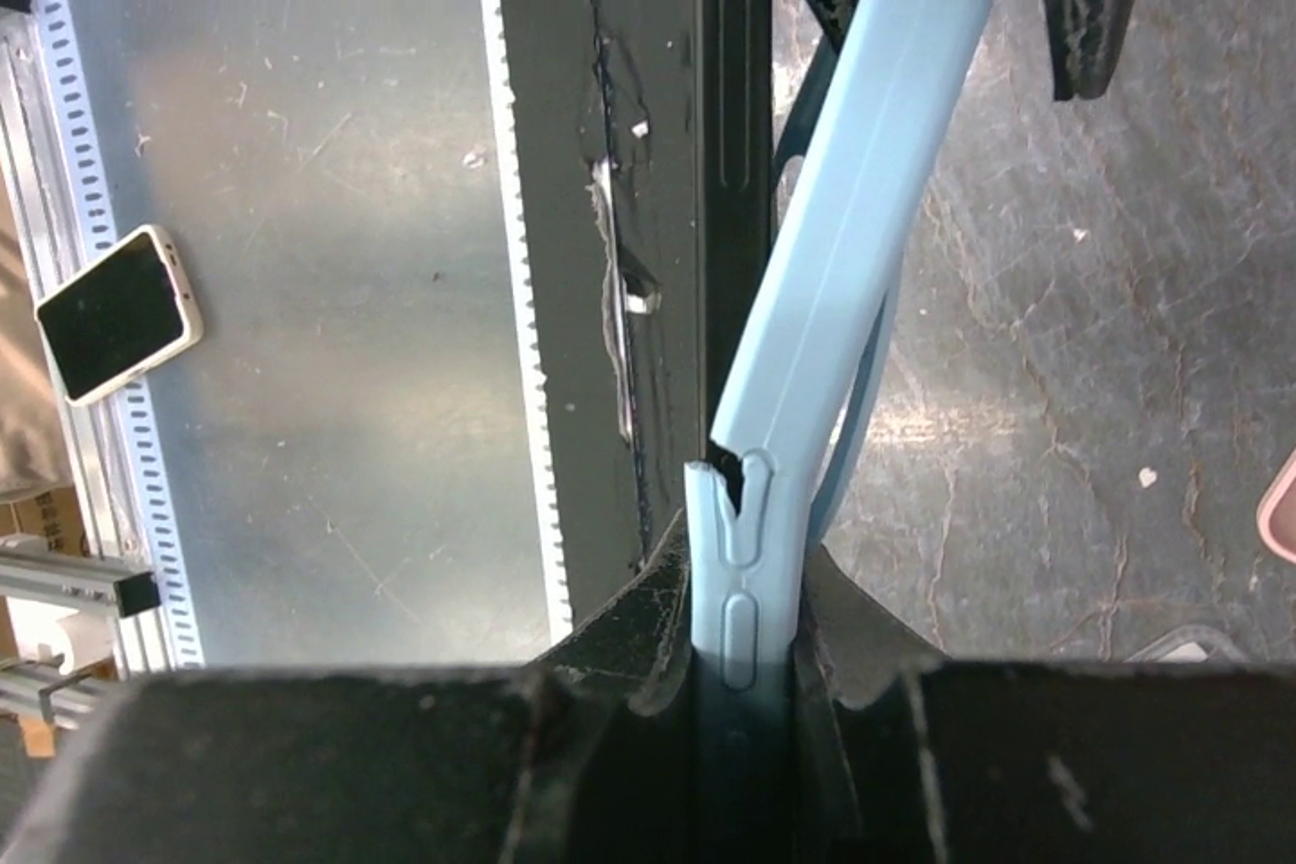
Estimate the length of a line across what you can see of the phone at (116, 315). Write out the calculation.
Physical size: about 8.2 cm
Opposite edges: (87, 266), (147, 367)
Size in pixels = sqrt((147 - 87)^2 + (367 - 266)^2) = 117 px
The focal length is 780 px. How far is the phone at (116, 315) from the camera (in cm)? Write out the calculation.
Distance = focal length * physical size / size in pixels = 780 * 8.2 / 117 = 54.7 cm
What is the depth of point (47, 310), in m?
0.559
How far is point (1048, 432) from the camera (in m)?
0.316
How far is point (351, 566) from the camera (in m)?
0.499
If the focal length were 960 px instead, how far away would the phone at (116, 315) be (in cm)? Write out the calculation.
Distance = focal length * physical size / size in pixels = 960 * 8.2 / 117 = 67.3 cm
